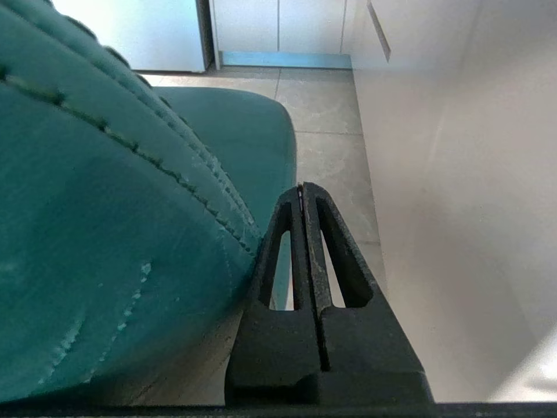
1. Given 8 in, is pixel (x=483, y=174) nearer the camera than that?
nope
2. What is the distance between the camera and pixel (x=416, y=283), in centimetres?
64.5 cm
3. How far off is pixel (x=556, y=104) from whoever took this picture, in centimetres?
29.8 cm
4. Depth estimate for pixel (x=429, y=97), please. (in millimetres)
621 mm
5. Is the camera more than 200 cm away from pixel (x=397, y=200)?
nope
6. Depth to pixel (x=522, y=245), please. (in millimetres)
334 mm
